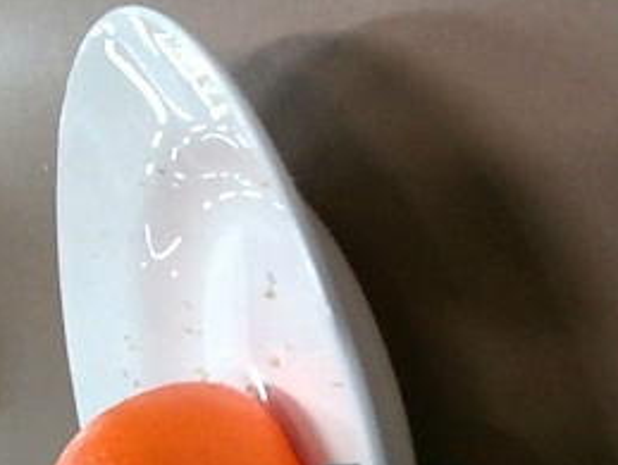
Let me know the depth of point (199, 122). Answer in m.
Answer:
I'd say 0.236 m.
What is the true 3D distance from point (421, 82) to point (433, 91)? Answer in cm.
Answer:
0.5 cm
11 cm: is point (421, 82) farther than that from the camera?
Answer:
yes
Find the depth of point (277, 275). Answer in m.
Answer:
Roughly 0.233 m from the viewpoint.
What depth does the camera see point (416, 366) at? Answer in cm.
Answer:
It's 20.9 cm away.
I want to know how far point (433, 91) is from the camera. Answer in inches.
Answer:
Its depth is about 7.4 in.
